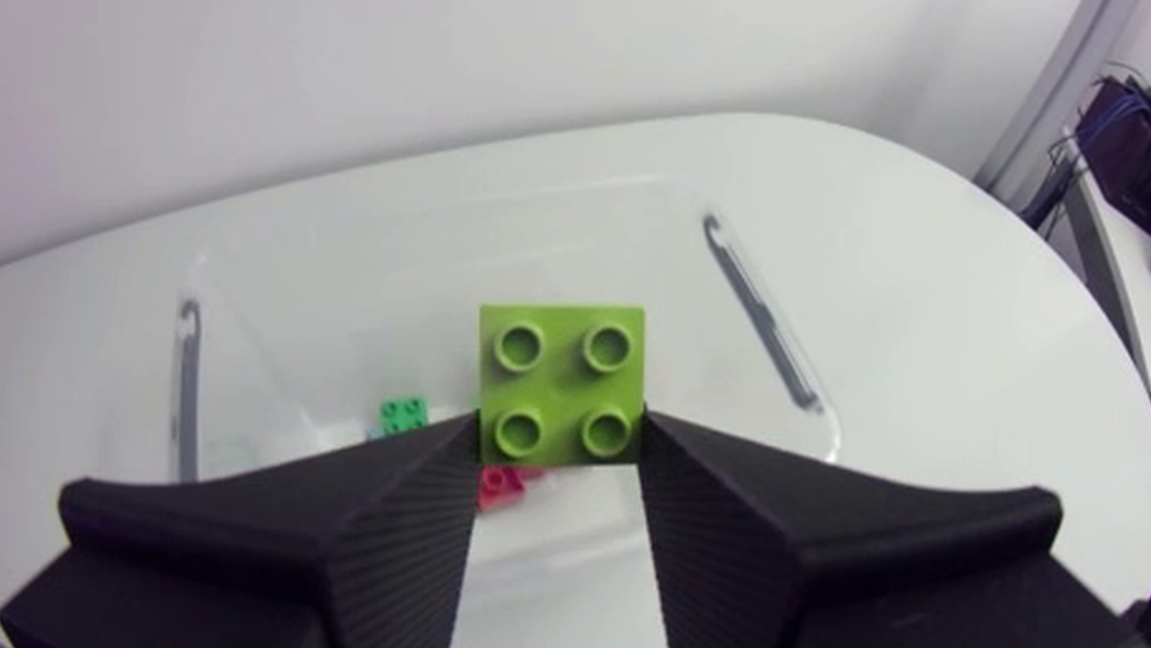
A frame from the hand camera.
What's the actual width across the lime green duplo brick at x=564, y=351?
2.9 centimetres
the depth at the lime green duplo brick at x=564, y=351?
10.1 centimetres
